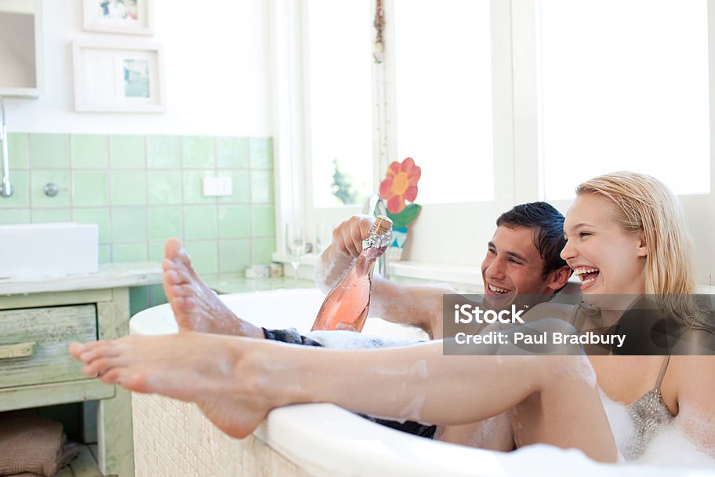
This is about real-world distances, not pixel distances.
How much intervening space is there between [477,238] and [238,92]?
145 cm

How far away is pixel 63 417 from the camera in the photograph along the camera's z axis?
2.59m

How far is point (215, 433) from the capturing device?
103cm

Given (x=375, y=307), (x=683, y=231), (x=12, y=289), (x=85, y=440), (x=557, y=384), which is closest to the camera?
(x=557, y=384)

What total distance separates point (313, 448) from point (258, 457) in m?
0.18

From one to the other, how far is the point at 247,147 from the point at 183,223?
16.7 inches

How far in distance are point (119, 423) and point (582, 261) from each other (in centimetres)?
158

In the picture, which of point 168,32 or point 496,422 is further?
point 168,32

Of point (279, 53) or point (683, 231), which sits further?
point (279, 53)

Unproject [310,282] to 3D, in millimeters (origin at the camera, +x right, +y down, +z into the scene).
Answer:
(-180, 169, 2632)

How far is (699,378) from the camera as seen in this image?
97cm

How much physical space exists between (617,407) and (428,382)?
1.30 feet

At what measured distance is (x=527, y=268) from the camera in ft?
4.59

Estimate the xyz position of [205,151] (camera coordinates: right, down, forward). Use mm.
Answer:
(-628, -357, 2853)

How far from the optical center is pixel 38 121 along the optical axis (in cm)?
257

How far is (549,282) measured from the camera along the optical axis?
4.58 ft

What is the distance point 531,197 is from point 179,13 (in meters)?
1.80

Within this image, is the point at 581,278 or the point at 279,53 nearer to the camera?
the point at 581,278

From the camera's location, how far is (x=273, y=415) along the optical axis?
32.2 inches

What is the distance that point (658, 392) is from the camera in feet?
3.37

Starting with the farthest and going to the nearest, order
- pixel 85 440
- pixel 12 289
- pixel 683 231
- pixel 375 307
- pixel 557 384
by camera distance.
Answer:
pixel 85 440
pixel 12 289
pixel 375 307
pixel 683 231
pixel 557 384

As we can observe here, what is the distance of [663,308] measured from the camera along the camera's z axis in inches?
42.5

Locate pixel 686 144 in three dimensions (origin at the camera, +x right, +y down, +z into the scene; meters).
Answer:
(0.63, -0.18, 1.32)
